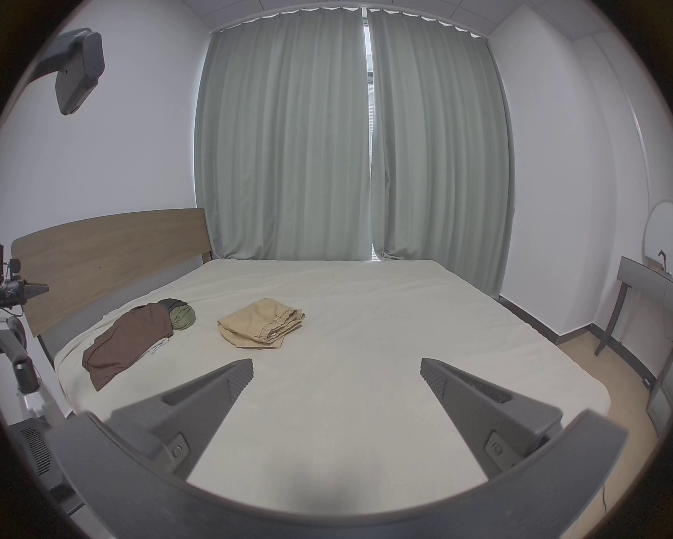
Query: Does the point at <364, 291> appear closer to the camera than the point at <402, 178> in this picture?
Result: yes
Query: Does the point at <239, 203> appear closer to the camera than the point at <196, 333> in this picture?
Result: no
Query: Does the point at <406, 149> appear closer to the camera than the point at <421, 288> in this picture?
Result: no
